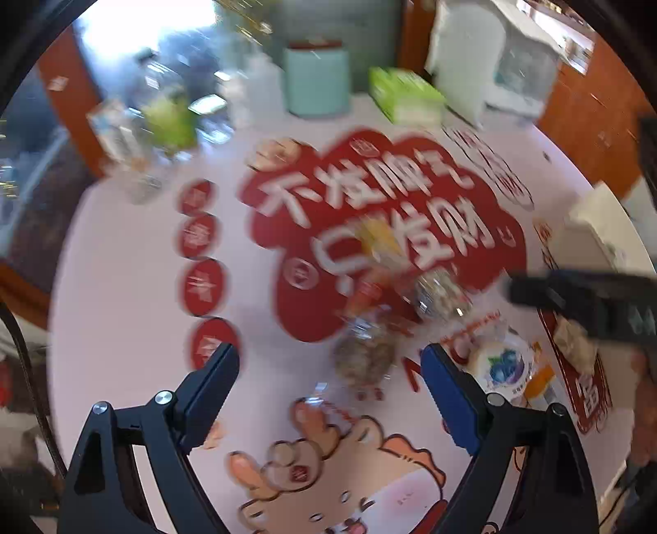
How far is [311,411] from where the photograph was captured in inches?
7.07

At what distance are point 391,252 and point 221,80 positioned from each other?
0.37m

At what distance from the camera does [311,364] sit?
0.646 feet

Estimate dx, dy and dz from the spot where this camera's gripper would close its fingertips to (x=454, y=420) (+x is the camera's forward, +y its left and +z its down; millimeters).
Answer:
(-58, -47, 17)

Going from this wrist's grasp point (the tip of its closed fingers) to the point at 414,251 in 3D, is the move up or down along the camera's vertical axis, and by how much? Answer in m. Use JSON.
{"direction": "up", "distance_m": 0.062}

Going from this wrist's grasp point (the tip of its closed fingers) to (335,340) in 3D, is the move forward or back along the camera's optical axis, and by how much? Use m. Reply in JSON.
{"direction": "forward", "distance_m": 0.075}

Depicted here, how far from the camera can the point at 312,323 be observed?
0.696ft

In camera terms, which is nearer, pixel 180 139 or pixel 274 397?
pixel 274 397

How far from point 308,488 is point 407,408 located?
0.343 feet

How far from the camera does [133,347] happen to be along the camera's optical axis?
7.77 inches

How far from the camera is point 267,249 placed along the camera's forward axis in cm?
24.6

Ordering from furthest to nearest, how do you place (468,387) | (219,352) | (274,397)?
1. (274,397)
2. (219,352)
3. (468,387)

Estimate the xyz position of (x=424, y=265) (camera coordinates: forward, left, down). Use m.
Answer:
(0.236, -0.097, -0.013)

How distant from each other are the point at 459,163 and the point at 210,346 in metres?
0.40

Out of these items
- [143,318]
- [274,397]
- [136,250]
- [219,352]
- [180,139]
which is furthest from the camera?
[180,139]

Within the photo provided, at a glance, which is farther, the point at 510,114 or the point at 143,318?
the point at 510,114

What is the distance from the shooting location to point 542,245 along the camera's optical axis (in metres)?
0.25

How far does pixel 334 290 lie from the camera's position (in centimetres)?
22.6

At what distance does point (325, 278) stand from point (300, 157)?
0.610 feet

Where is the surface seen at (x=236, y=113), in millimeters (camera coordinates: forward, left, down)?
(325, 146, -267)

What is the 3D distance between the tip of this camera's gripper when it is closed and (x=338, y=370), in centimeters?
5.8

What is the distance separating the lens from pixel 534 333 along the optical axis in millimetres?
199

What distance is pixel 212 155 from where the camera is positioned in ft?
1.07

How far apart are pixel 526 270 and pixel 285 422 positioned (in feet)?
1.00

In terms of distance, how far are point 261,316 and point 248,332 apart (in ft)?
0.06

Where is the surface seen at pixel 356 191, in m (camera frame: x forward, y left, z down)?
(0.281, -0.035, -0.102)

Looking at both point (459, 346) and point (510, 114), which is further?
point (510, 114)
